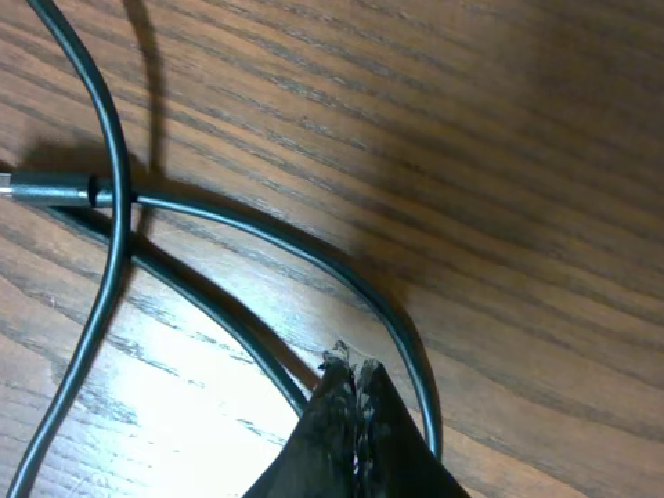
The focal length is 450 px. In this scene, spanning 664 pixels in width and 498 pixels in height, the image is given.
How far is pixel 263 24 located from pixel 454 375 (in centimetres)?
10.7

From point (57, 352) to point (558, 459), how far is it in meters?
0.148

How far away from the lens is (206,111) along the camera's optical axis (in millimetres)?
119

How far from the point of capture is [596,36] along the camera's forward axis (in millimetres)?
110

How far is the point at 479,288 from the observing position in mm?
121

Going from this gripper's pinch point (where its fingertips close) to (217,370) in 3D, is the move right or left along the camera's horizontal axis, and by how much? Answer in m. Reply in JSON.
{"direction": "left", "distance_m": 0.035}

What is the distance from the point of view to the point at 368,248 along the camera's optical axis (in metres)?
0.121

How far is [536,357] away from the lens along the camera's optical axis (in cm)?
12.3

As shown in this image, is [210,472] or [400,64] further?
[210,472]

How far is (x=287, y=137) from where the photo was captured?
119mm

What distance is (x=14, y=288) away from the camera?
13.0 centimetres

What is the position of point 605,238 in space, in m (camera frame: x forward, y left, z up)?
(0.117, -0.073, 0.003)

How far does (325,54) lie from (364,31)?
0.037 ft

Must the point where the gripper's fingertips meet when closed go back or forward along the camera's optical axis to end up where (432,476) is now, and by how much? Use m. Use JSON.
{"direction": "back", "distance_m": 0.036}

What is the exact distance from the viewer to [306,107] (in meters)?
0.117

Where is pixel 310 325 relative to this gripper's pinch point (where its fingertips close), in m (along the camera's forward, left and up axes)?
(0.031, 0.008, 0.013)

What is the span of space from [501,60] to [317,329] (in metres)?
0.086

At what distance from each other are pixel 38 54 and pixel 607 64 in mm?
148

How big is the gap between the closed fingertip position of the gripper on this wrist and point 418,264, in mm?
45

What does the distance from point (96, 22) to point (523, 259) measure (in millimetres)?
129

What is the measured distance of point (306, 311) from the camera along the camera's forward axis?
0.411 feet

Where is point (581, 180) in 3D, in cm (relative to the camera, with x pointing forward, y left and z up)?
(11.5, -6.5, 1.8)

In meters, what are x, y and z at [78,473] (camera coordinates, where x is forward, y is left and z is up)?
(0.138, 0.077, -0.068)
